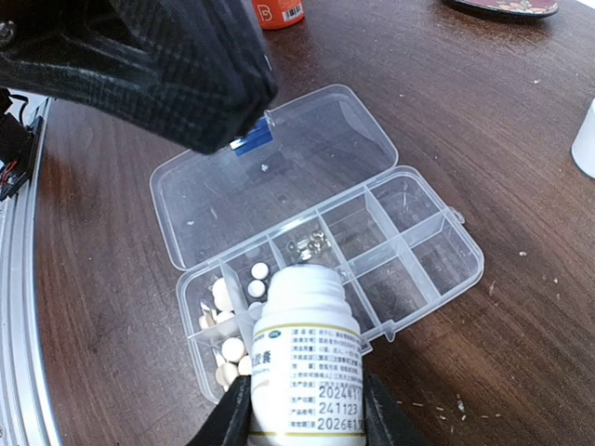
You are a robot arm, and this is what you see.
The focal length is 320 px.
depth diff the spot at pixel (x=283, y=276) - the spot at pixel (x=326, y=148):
-9 centimeters
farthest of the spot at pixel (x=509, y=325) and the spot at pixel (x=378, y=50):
The spot at pixel (x=378, y=50)
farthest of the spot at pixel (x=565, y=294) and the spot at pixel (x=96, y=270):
The spot at pixel (x=96, y=270)
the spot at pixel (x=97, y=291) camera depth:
17 centimeters
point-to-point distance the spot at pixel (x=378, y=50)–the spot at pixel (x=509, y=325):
23 centimeters
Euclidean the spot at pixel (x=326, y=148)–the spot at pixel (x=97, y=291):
18 centimeters
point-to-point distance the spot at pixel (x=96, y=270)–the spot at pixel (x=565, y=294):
27 centimeters
